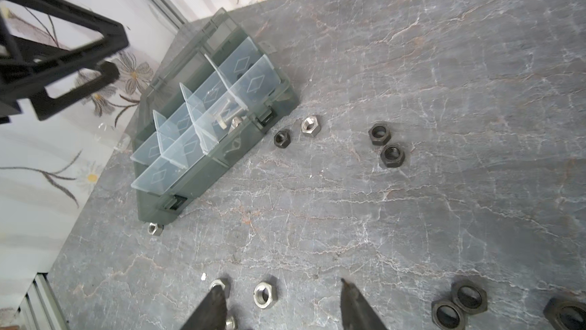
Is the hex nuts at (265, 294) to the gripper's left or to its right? left
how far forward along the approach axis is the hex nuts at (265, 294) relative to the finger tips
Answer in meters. 0.109 metres
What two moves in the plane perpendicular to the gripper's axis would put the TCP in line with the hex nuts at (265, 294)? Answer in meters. 0.016 metres to the left, 0.149 metres down
